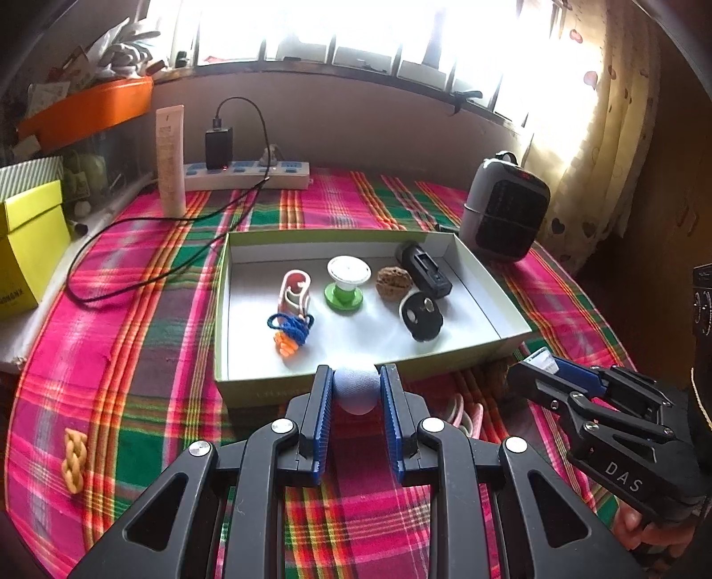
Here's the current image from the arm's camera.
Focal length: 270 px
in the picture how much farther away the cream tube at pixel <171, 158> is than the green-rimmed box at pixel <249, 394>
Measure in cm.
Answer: 9.6
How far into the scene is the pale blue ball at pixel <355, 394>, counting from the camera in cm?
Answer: 10.8
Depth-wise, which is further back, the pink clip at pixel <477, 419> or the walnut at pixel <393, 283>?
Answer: walnut
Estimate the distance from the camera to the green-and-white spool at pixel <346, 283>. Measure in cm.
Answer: 20.5
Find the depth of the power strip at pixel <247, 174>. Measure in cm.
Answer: 36.1
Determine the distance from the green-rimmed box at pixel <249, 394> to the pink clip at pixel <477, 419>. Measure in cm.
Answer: 14.5
